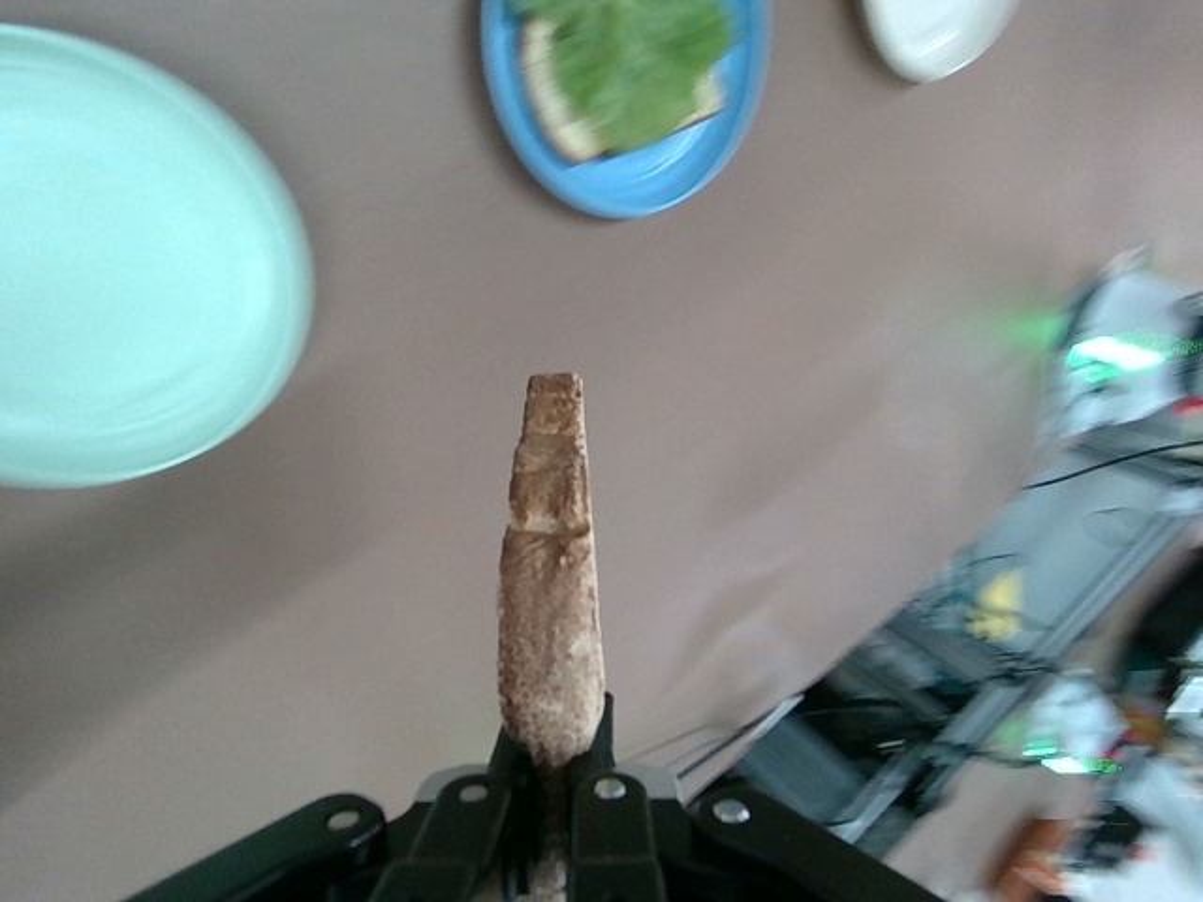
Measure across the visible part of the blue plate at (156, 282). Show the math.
True size ≈ 19.2 cm
Opposite edges: (156, 68), (156, 468)
Size in the image = 468 - 68 = 400 px
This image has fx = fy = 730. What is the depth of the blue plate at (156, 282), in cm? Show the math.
Distance from the camera = focal length × true size / size in the image = 730 × 19.2 / 400 = 35.0 cm
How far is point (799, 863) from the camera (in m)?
0.096
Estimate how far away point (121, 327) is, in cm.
35.8
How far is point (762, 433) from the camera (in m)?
0.668
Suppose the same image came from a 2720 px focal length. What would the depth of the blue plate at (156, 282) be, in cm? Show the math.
Distance from the camera = focal length × true size / size in the image = 2720 × 19.2 / 400 = 130.6 cm
